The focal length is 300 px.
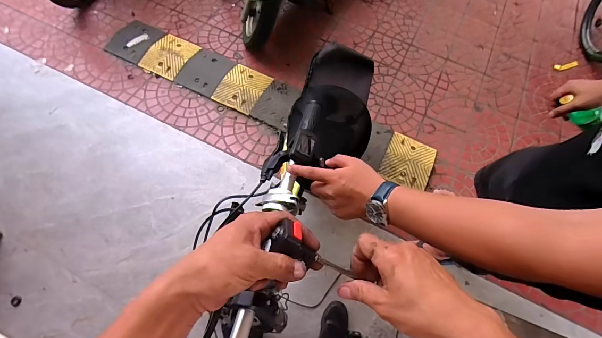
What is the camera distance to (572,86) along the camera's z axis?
691 millimetres

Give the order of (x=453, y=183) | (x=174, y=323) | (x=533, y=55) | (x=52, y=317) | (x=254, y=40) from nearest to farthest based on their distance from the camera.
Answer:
(x=174, y=323), (x=52, y=317), (x=453, y=183), (x=254, y=40), (x=533, y=55)

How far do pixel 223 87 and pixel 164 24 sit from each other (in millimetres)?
642

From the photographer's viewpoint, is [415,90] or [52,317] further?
[415,90]

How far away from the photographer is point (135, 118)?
1.595m

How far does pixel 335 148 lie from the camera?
31.30 inches

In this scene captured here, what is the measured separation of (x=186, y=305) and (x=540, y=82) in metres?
2.325

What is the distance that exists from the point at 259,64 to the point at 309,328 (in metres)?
1.424

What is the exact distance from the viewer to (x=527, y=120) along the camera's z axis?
1.740 meters

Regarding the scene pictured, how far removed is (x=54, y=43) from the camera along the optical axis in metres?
1.775

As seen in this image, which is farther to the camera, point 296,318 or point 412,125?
point 412,125

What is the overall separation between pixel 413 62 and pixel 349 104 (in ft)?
4.226

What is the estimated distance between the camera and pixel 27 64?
1.695 m

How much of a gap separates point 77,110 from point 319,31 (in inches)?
56.86

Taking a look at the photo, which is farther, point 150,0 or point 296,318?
point 150,0

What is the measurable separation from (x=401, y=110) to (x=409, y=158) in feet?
1.075

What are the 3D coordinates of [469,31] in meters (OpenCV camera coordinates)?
(1.133, -0.922, 2.039)

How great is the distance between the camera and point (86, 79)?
167.8 centimetres

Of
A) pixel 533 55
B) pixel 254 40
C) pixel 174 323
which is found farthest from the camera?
pixel 533 55

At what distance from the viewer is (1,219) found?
1.417 m

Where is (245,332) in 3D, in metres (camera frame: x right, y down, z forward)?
(-0.067, 0.198, 0.368)

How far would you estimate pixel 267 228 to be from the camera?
1.091ft

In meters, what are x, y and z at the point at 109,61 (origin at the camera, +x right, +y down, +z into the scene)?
(-1.094, -0.613, 1.739)
